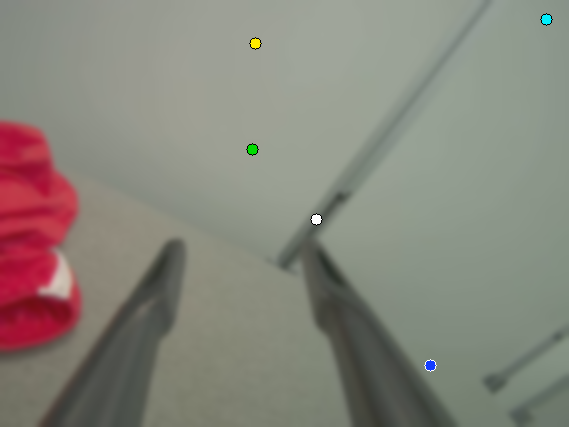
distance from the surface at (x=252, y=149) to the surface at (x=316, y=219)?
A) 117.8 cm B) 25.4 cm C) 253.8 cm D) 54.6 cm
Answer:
B
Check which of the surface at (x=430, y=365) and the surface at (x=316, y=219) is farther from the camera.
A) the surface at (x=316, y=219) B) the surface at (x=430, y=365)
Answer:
A
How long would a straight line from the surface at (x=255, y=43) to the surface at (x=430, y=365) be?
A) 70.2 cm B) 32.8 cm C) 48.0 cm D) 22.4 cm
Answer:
A
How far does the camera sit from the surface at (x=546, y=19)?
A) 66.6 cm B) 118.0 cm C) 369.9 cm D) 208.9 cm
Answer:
A
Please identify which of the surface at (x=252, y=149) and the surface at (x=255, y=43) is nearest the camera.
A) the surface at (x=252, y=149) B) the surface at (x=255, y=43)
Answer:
B
